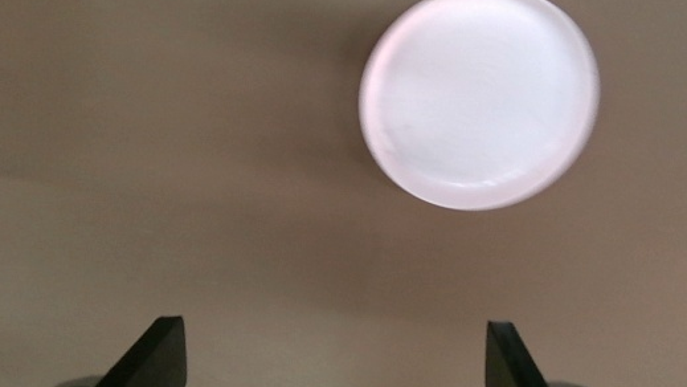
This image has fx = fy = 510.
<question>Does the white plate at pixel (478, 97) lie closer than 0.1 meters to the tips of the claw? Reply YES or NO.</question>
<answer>NO.</answer>
